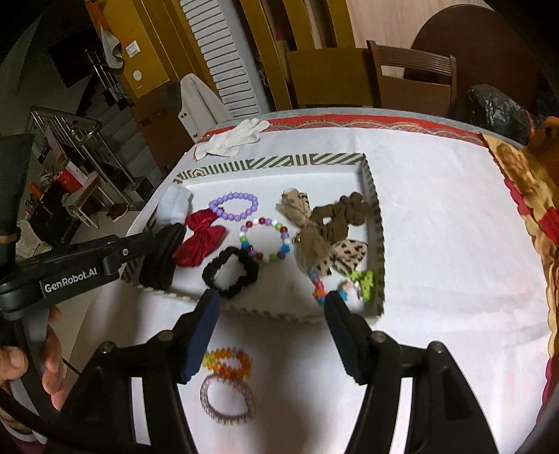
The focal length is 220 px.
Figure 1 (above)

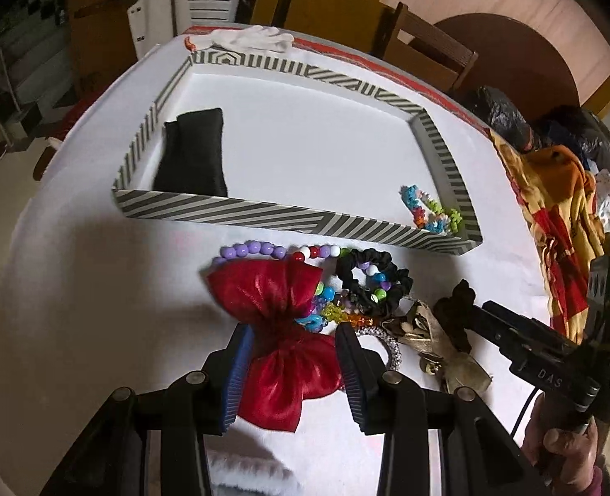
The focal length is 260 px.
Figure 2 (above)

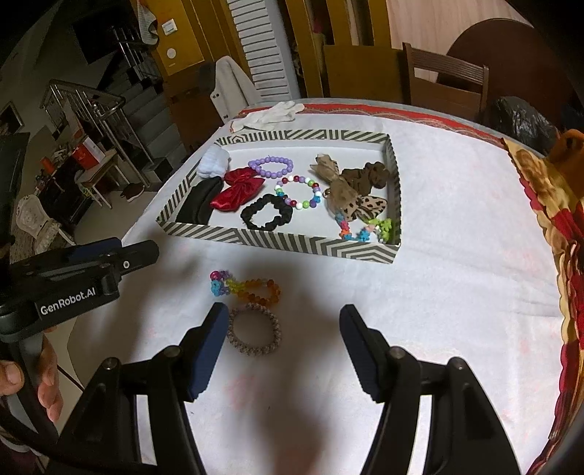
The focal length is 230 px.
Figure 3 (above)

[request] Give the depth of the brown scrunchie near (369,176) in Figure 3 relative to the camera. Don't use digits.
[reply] two hundred seventy-three millimetres
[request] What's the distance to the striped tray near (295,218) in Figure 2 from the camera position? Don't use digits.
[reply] one hundred seventy-five millimetres
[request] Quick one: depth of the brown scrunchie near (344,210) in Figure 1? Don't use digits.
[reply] two hundred thirty-six millimetres
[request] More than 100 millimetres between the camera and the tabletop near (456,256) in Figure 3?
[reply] yes
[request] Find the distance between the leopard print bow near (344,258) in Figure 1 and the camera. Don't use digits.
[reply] two hundred seventeen millimetres
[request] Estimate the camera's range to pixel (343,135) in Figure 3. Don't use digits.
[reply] three hundred thirty-four millimetres
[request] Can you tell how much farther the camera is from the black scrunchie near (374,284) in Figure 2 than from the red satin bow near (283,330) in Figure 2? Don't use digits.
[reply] fifty-four millimetres
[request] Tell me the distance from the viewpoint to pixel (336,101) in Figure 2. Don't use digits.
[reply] two hundred ninety-seven millimetres
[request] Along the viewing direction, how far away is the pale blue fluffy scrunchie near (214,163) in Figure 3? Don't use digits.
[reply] three hundred thirty-seven millimetres
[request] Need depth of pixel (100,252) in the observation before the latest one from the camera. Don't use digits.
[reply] one hundred forty-three millimetres
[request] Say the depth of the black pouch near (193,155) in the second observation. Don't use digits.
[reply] one hundred fifty-seven millimetres
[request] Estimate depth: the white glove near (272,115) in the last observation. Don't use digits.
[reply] four hundred eighty-four millimetres
